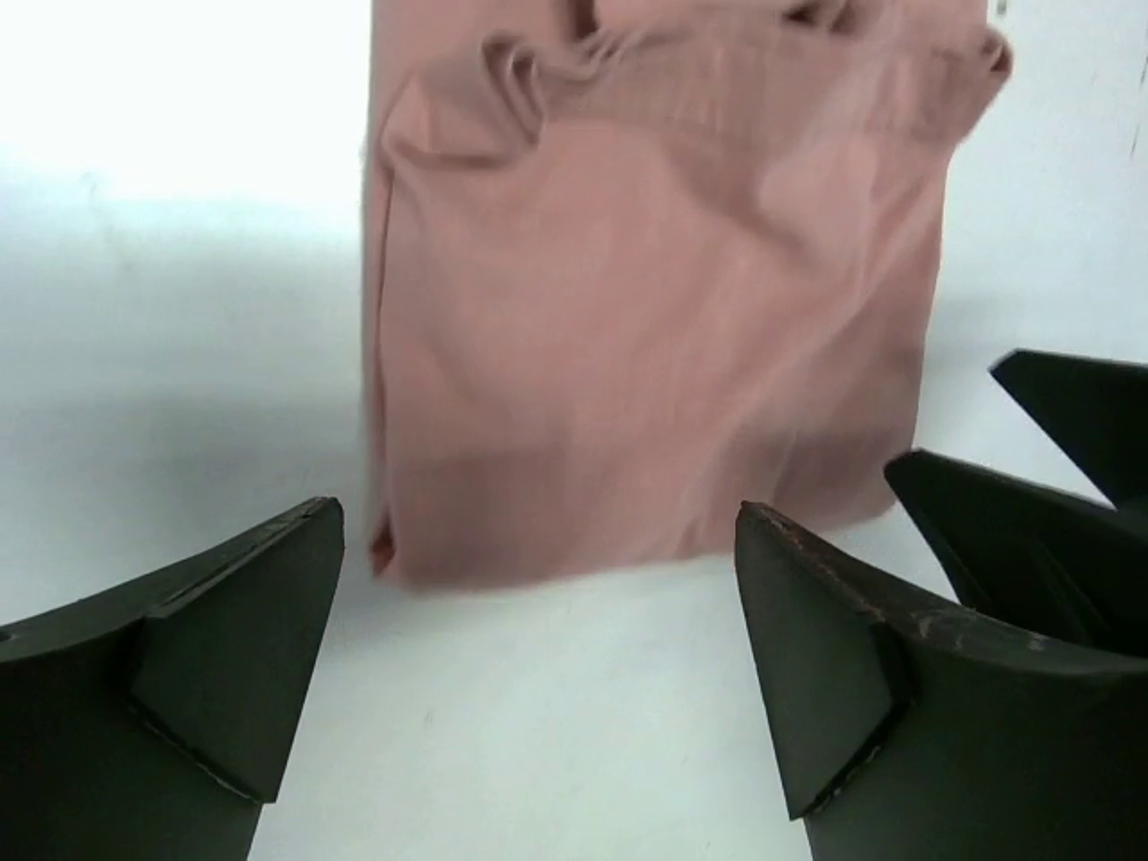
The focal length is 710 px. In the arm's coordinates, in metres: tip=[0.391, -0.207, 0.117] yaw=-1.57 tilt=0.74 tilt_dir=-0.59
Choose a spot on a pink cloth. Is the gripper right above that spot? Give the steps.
Pink cloth: at (655, 234)
Spot straight below the gripper: (412, 413)
Gap right in the image ~ 0.092 m
Gap up in the image ~ 0.056 m
Image right, in the arm's axes = (cos(yaw), sin(yaw)) = (cos(-1.57), sin(-1.57)) = (0.001, -1.000)
Image up, in the arm's axes = (-sin(yaw), cos(yaw)) = (1.000, 0.001)
Move = gap right * image right + gap up * image up = 0.092 * (0.001, -1.000) + 0.056 * (1.000, 0.001) = (0.056, -0.092) m
New position = tip + move = (0.391, -0.207) + (0.056, -0.092) = (0.447, -0.299) m
Length of the move = sqrt(0.056**2 + (-0.092)**2) = 0.108 m
Lined up (within 0.02 m)? 0.108 >= 0.02, so no
